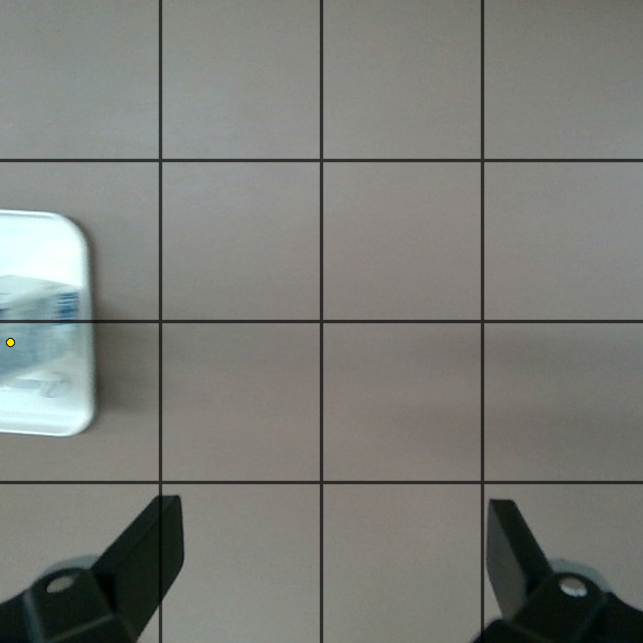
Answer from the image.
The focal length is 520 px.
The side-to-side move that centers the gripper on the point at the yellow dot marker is 28.3cm to the left.
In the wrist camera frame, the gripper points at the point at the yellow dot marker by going up.
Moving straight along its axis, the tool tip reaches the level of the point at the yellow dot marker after 25.9cm.
